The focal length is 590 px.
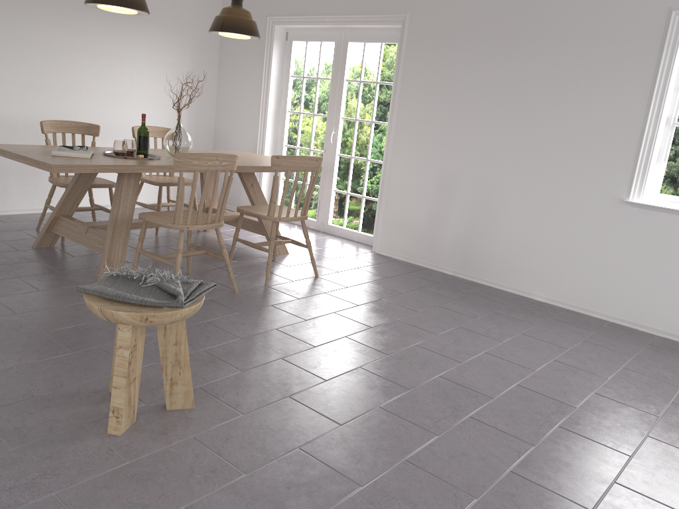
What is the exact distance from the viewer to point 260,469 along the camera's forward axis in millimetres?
2022

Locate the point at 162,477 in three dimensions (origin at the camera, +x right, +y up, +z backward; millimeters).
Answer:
(-580, -729, -1921)

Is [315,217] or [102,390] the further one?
[315,217]

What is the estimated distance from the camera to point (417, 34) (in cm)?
492

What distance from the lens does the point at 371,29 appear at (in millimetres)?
5461

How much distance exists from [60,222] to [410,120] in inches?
114

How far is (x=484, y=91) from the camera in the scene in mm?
4596

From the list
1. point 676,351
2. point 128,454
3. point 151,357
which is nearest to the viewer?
point 128,454

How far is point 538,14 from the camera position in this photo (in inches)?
168

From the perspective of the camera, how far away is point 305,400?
2.53 meters

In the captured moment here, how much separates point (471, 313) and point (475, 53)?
2.08m

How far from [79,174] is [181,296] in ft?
8.42

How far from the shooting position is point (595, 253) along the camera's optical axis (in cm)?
419

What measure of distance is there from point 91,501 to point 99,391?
708 millimetres

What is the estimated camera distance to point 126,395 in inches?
83.7

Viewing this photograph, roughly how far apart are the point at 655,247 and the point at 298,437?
2.93 meters

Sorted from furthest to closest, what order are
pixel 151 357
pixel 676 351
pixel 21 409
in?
pixel 676 351 > pixel 151 357 > pixel 21 409

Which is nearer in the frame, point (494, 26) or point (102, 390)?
point (102, 390)

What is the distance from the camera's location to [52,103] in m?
5.33

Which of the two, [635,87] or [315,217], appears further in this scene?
[315,217]

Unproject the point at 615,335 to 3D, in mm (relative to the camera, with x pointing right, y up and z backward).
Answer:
(1815, -535, -3874)

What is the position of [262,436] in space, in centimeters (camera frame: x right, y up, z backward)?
(-29, -69, -223)

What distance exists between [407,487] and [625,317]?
109 inches
